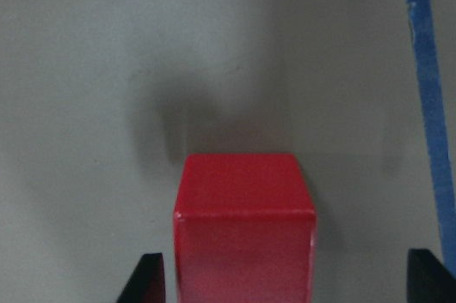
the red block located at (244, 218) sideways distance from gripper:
Left by 0.6 inches.
